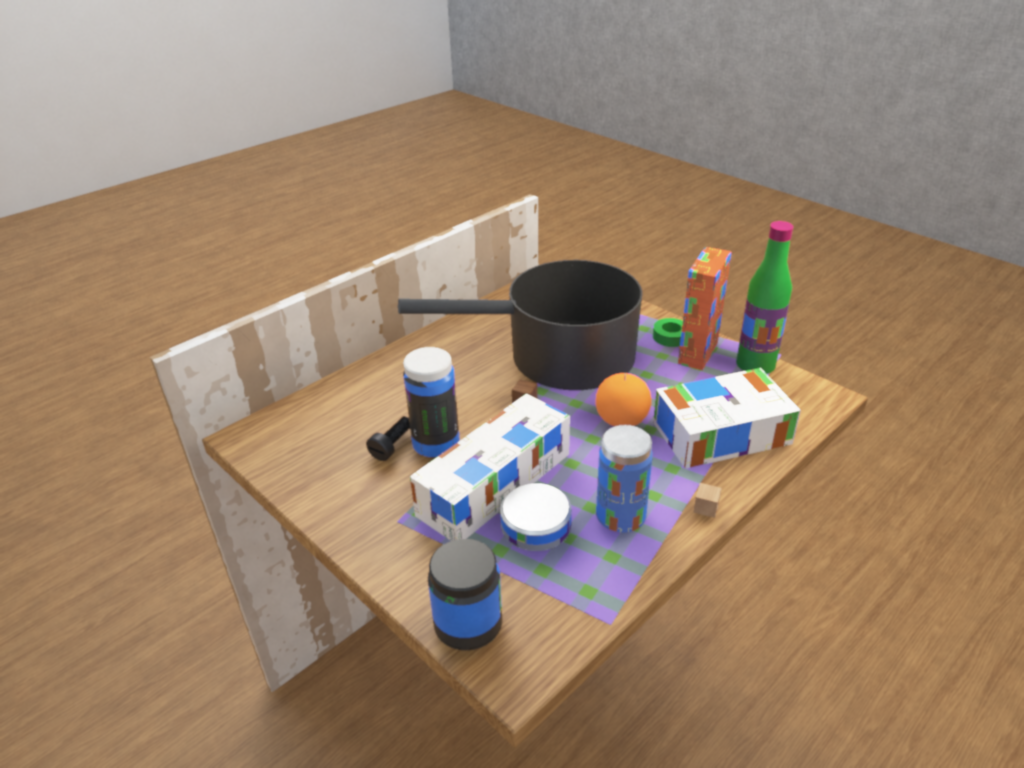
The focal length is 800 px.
est. distance the bolt near (386, 441) to pixel (730, 454)	17.9 inches
est. distance the jar near (623, 478) to the cube near (707, 500)	5.2 inches
est. distance pixel (745, 388) to pixel (189, 637)	49.0 inches
est. distance pixel (1006, 686) to pixel (37, 344)	109.1 inches
est. distance pixel (1008, 27) to pixel (517, 418)	97.8 inches
